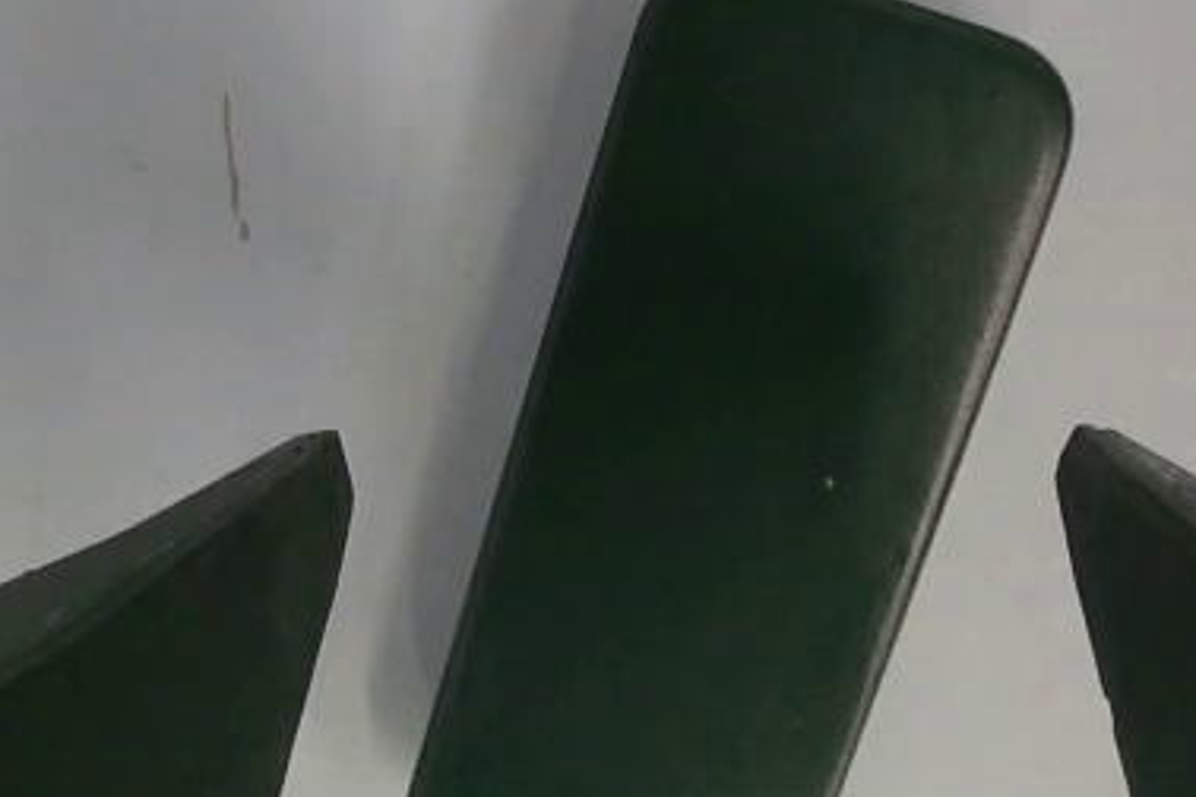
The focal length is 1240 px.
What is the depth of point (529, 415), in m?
0.198
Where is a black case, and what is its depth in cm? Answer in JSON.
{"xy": [827, 166], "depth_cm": 18.9}
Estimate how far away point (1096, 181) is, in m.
0.217
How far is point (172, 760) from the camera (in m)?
0.101
